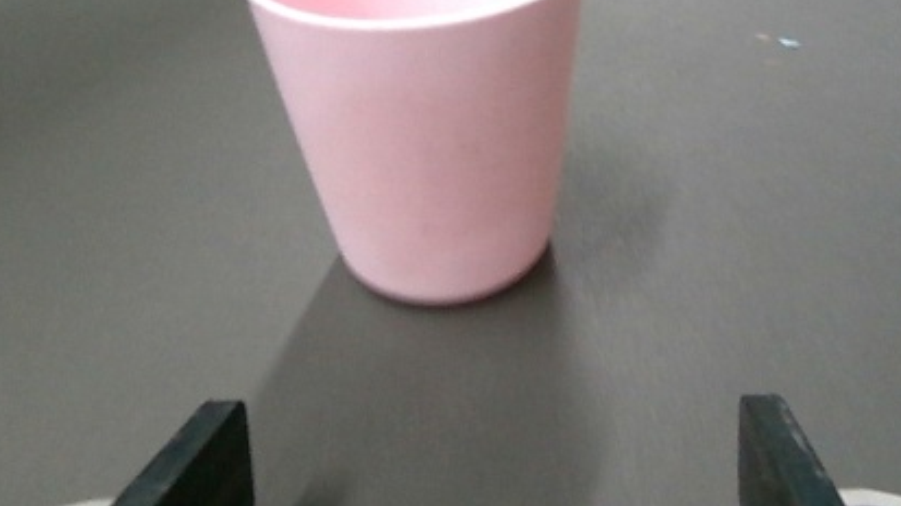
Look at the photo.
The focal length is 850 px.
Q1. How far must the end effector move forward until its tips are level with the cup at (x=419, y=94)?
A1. 9 millimetres

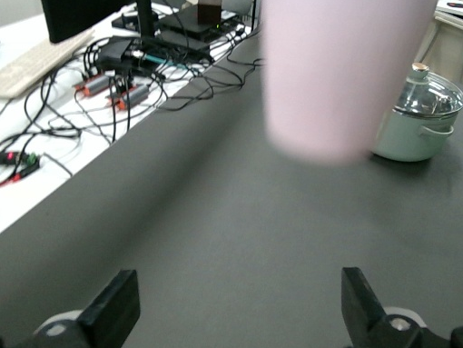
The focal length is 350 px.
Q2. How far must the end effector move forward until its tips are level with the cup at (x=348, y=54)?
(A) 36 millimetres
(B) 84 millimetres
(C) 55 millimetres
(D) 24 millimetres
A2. B

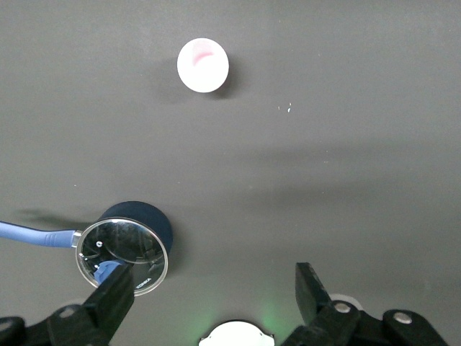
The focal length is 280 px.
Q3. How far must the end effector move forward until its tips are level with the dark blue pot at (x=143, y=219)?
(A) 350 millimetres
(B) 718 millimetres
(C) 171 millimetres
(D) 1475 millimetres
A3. A

